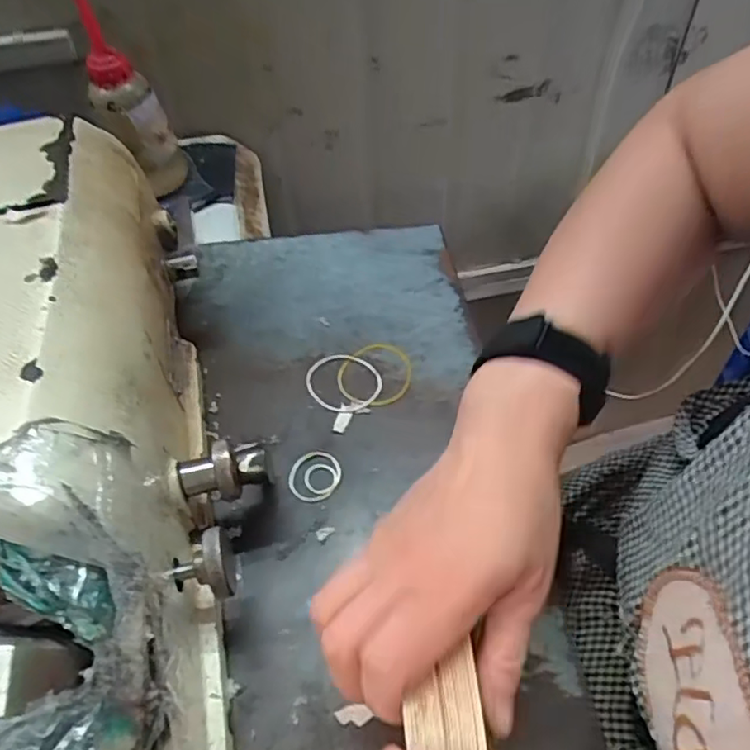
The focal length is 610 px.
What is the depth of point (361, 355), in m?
0.444
